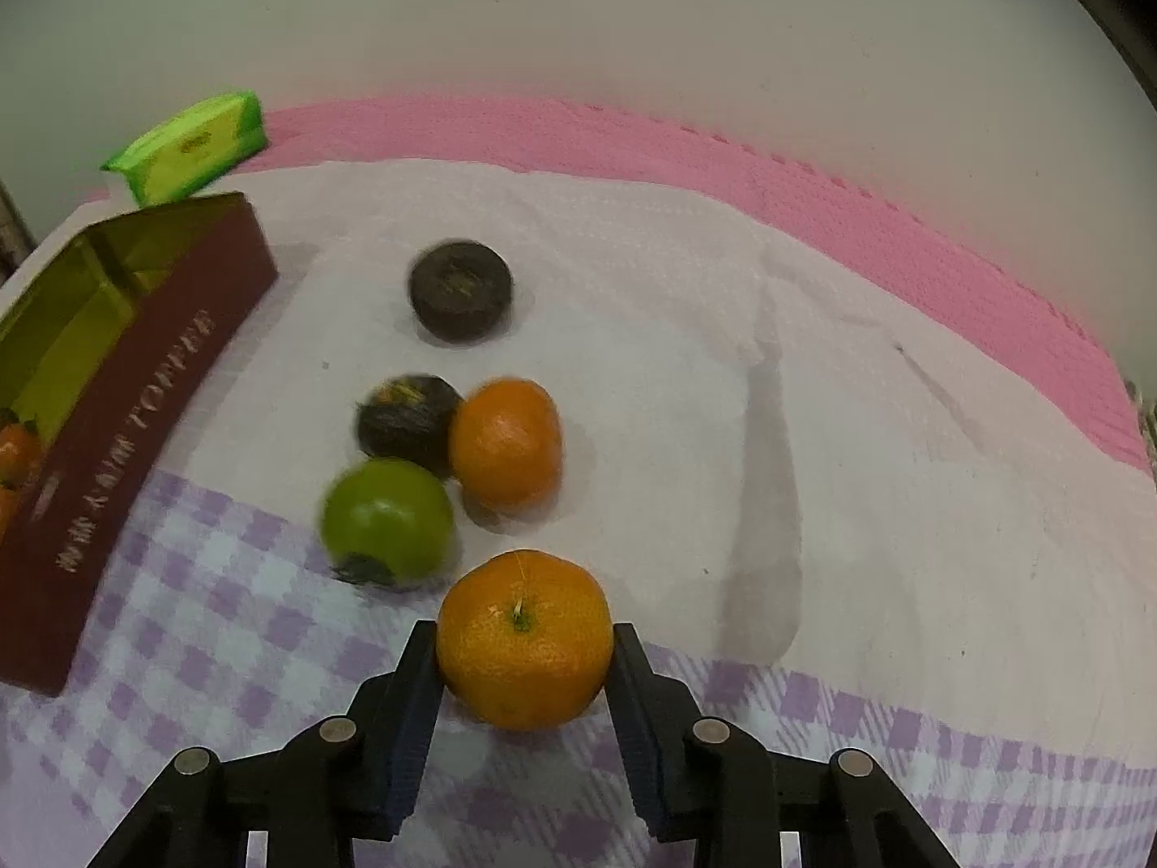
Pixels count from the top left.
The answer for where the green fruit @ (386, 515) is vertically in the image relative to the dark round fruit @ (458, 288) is down.
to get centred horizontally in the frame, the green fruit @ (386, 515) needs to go right.
